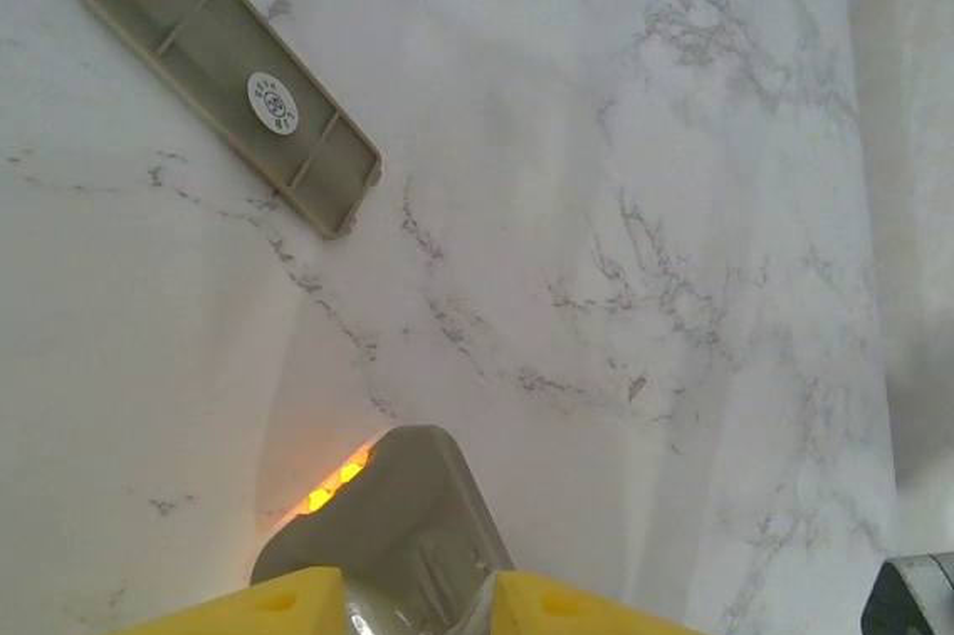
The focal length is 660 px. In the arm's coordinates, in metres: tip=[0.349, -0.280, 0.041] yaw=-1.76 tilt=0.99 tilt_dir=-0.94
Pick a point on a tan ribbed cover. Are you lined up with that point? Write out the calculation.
Tan ribbed cover: at (241, 108)
Going straight down, the gripper lands at: (372, 595)
Error right in the picture ≈ -0.019 m
Error up in the picture ≈ 0.081 m
Picture right, in the arm's axes = (cos(yaw), sin(yaw)) = (cos(-1.76), sin(-1.76)) = (-0.188, -0.982)
Picture up, in the arm's axes = (-sin(yaw), cos(yaw)) = (0.982, -0.188)
Move = error right * picture right + error up * picture up = -0.019 * (-0.188, -0.982) + 0.081 * (0.982, -0.188) = (0.083, 0.003) m
Target = tip + move = (0.349, -0.280) + (0.083, 0.003) = (0.432, -0.277) m
Distance to move = sqrt(0.083^2 + 0.003^2) = 0.083 m
Lined up (within 0.02 m)? 0.083 >= 0.02, so no
